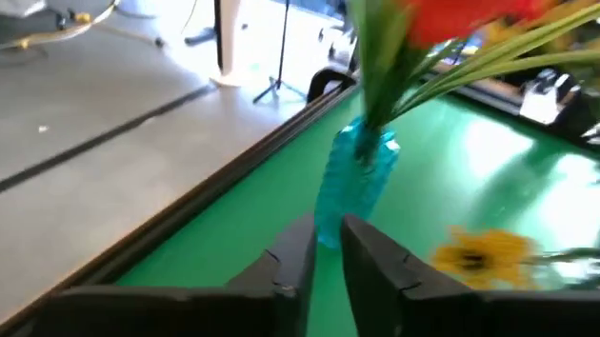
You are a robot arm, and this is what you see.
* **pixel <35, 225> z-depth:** 136.4 cm.
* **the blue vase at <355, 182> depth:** 25.1 cm.
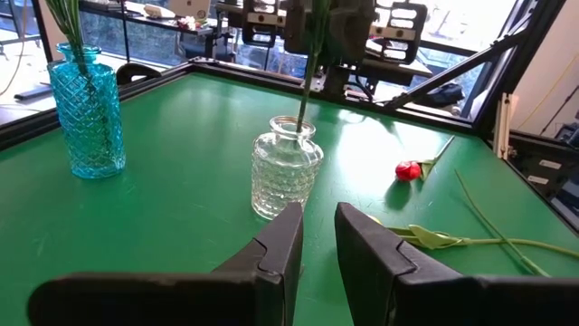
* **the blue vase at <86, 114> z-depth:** 29.5 cm.
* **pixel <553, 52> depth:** 305.2 cm.
